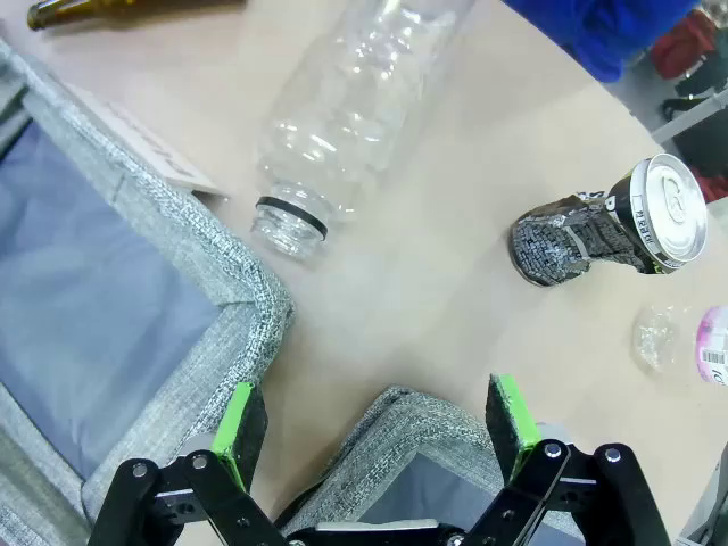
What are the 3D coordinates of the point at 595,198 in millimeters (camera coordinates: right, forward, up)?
(122, 192, 43)

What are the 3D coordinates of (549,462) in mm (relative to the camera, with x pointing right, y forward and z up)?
(45, 88, -45)

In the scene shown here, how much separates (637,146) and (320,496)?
39.3cm

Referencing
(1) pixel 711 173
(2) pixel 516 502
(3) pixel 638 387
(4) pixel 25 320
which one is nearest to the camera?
(2) pixel 516 502

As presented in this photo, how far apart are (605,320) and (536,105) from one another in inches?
7.20

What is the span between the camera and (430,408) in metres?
0.230

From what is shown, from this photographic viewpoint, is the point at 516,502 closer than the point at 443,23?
Yes

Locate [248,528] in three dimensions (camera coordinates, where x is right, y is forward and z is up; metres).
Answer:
(-0.023, 0.070, -0.050)

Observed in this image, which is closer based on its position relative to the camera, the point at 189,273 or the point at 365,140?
the point at 189,273

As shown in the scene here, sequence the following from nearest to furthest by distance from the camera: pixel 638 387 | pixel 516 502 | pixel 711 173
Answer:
pixel 516 502 < pixel 638 387 < pixel 711 173

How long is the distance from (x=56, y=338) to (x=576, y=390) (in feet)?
1.217

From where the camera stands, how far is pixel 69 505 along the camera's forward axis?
181 mm

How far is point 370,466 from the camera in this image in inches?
9.11

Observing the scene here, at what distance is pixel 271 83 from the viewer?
268 mm

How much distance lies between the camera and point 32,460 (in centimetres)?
19.5

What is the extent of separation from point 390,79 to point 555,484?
284 mm

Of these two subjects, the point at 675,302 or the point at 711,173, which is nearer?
the point at 675,302

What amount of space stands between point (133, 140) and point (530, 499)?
23.8 centimetres

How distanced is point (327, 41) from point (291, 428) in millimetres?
278

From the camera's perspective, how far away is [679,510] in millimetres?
279

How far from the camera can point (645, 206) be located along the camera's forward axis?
15.3 centimetres

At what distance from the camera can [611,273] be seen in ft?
0.957

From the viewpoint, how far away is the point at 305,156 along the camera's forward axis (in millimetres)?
264
